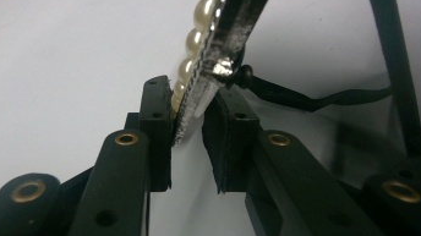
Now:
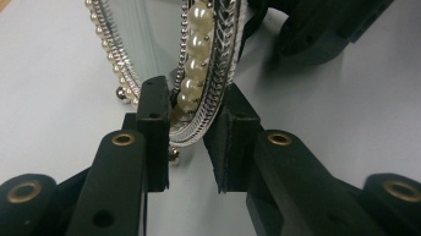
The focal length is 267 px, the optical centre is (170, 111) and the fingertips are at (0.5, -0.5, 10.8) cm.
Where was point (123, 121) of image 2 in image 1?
[209, 103]
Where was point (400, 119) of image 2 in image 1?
out of view
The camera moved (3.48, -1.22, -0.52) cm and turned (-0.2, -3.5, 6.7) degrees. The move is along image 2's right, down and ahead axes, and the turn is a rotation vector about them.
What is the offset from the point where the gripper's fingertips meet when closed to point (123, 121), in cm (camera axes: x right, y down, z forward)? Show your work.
In image 1: (209, 103)
Lens distortion: small
With the camera's turn undone = (209, 103) rotated by (0.2, 3.5, -6.7) degrees = (225, 96)
Parallax in x = 225 - 123 = 102 px
Pixels from centre = 225 - 170 = 55 px
Depth = (focal length · move right - pixels from centre · move ahead) / parallax = (267 · 3.48 - 55 · (-0.52)) / 102 = (929.16 - (-28.6)) / 102 = 957.76 / 102 = 9.4 cm
Right of the camera = (x - centre x) · depth / focal length = (123 - 170) · 9.4 / 267 = -1.7 cm
Down from the camera = (y - centre y) · depth / focal length = (121 - 111) · 9.4 / 267 = 0.4 cm
Offset = (right, down, depth) - fingertips = (-1.7, 0.4, 9.4) - (0.5, -0.5, 10.8) = (-2.2, 0.9, -1.4) cm
Between the fingers? maybe
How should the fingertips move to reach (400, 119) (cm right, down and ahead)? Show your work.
In image 1: out of view, so can't triangulate
Depth by eye ≈ 11.5 cm
Right of the camera ≈ 10.1 cm
Down from the camera ≈ 0.3 cm
Offset = (right, down, depth) - fingertips = (10.1, 0.3, 11.5) - (0.5, -0.5, 10.8) = (9.6, 0.8, 0.7) cm
Between the fingers? no
